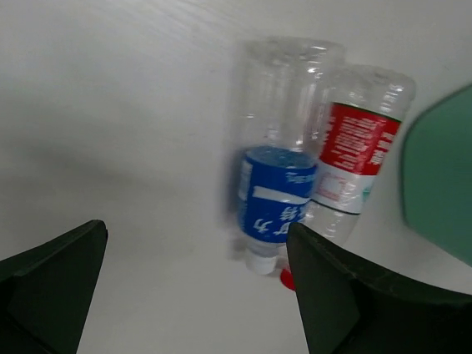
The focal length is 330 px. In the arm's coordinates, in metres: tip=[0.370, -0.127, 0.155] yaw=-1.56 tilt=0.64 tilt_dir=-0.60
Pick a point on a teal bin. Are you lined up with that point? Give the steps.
Teal bin: pixel (447, 179)
Where the gripper would land if lowered vertically: (134, 155)
Offset right in the image ≈ 0.298 m
Offset up in the image ≈ -0.038 m
Image right, in the arm's axes = (cos(yaw), sin(yaw)) = (cos(-1.56), sin(-1.56)) = (0.011, -1.000)
Image up, in the arm's axes = (-sin(yaw), cos(yaw)) = (1.000, 0.011)
Move = offset right * image right + offset up * image up = 0.298 * (0.011, -1.000) + (-0.038) * (1.000, 0.011) = (-0.035, -0.298) m
New position = tip + move = (0.370, -0.127) + (-0.035, -0.298) = (0.335, -0.425) m
Length of the move = sqrt((-0.035)^2 + (-0.298)^2) = 0.300 m
Lined up (within 0.02 m)? 0.300 >= 0.02, so no
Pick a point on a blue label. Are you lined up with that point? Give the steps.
Blue label: pixel (274, 189)
Where the gripper would land if lowered vertically: (134, 155)
Offset right in the image ≈ 0.098 m
Offset up in the image ≈ -0.023 m
Image right, in the arm's axes = (cos(yaw), sin(yaw)) = (cos(-1.56), sin(-1.56)) = (0.011, -1.000)
Image up, in the arm's axes = (-sin(yaw), cos(yaw)) = (1.000, 0.011)
Move = offset right * image right + offset up * image up = 0.098 * (0.011, -1.000) + (-0.023) * (1.000, 0.011) = (-0.022, -0.098) m
New position = tip + move = (0.370, -0.127) + (-0.022, -0.098) = (0.348, -0.225) m
Length of the move = sqrt((-0.022)^2 + (-0.098)^2) = 0.100 m
Lined up (within 0.02 m)? 0.100 >= 0.02, so no
